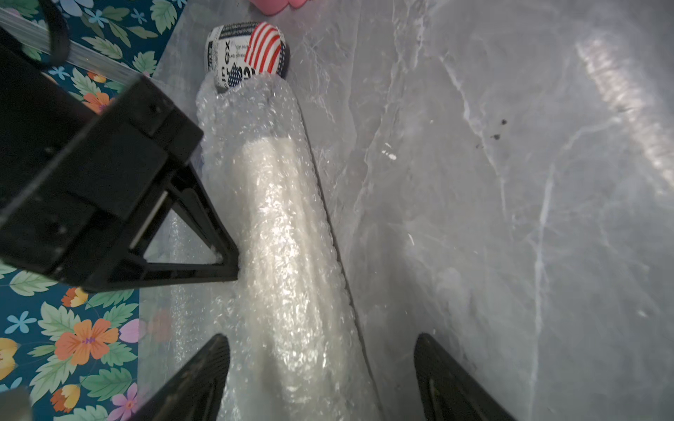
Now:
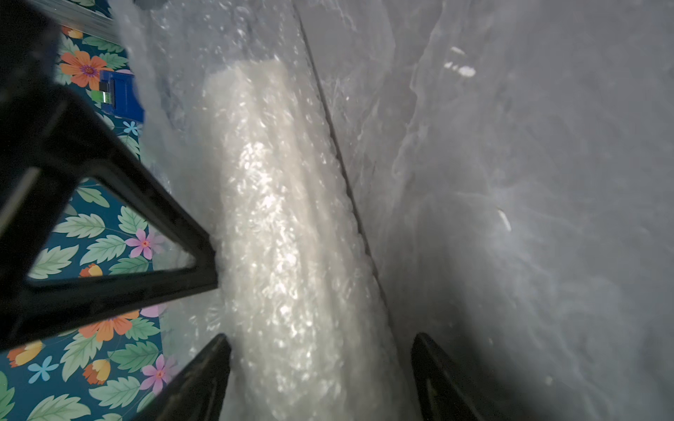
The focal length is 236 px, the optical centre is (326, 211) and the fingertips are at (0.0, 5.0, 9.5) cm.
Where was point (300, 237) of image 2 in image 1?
[301, 240]
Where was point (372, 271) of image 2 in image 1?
[341, 270]
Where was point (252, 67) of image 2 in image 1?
[275, 141]
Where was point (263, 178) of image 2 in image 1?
[280, 205]
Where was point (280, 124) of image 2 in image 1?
[291, 175]
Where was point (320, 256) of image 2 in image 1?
[312, 251]
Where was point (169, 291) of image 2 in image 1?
[209, 275]
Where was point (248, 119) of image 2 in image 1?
[272, 171]
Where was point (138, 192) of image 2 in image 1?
[202, 209]
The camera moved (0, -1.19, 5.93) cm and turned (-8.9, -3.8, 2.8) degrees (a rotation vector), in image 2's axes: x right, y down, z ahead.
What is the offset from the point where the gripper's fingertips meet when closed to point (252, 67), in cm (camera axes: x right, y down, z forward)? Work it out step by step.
Match in image 1: (275, 141)
Lens distortion: small
Corrected for the turn = (275, 141) rotated by (8.9, 3.8, -2.8) degrees = (284, 102)
Shift in y = 102 - 67 = 35 px
Pixels from centre = 102 - 211 = -109 px
Depth = (focal length · move down - pixels from centre · move ahead) / shift = (236 · (-1.19) - (-109) · 5.93) / 35 = (-280.84 - (-646.37)) / 35 = 365.53 / 35 = 10.4 cm
Right of the camera ≈ -3.2 cm
Down from the camera ≈ -6.0 cm
Offset = (right, down, depth) - fingertips = (-3.2, -6.0, 10.4) - (0.0, 5.0, 9.5) = (-3.2, -11.0, 0.9) cm
Is that point where the fingertips would close? no
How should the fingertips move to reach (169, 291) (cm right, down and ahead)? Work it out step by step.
Match in image 1: (209, 275)
Lens distortion: small
Corrected for the turn = (209, 275) rotated by (8.9, 3.8, -2.8) degrees = (233, 241)
Shift in x = 233 - 169 = 64 px
Pixels from centre = 233 - 326 = -93 px
Depth = (focal length · move right - pixels from centre · move ahead) / shift = (236 · 0 - (-93) · 5.93) / 64 = (0 - (-551.49)) / 64 = 551.49 / 64 = 8.6 cm
Right of the camera ≈ -5.7 cm
Down from the camera ≈ 2.7 cm
Offset = (right, down, depth) - fingertips = (-5.7, 2.7, 8.6) - (0.0, 5.0, 9.5) = (-5.7, -2.3, -0.9) cm
Is that point where the fingertips would close? no
